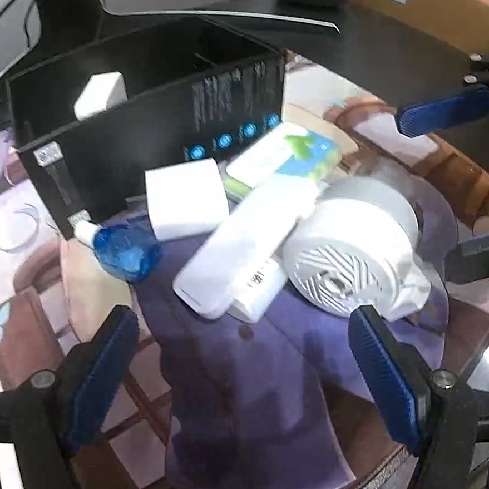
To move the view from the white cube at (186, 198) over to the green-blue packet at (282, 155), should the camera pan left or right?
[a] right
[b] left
a
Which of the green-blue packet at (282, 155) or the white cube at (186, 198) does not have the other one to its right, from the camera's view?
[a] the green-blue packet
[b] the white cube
a
